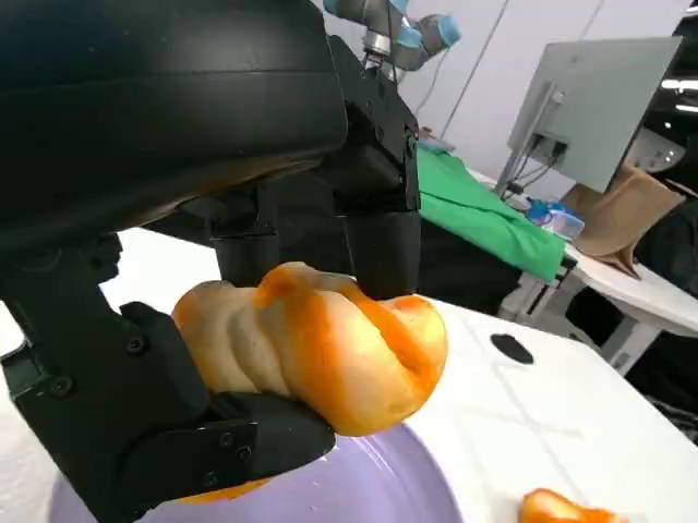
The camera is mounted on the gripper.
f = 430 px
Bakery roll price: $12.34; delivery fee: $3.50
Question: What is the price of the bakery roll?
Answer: $12.34

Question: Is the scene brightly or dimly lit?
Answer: Brightly lit

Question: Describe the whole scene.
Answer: A black robotic gripper holds a golden-brown, bread-like item above a purple plate on a white table, and a similar item lies near the bottom edge. In the background there are a green cloth, the back of a grey monitor, a brown cloth or bag, and part of a grey robot arm with blue caps.

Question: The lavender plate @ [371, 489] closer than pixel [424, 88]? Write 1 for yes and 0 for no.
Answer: 1

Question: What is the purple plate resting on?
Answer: The purple plate is resting on a white table.

